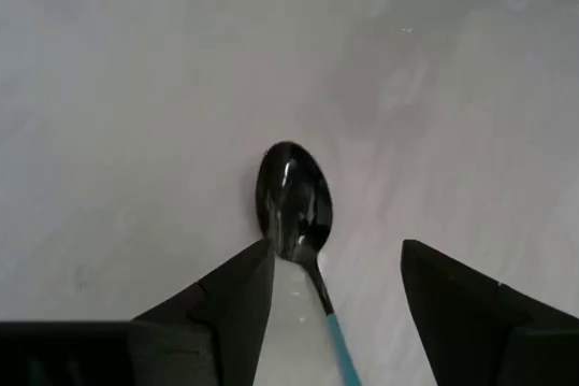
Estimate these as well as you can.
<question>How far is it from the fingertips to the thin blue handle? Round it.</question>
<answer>11 cm</answer>
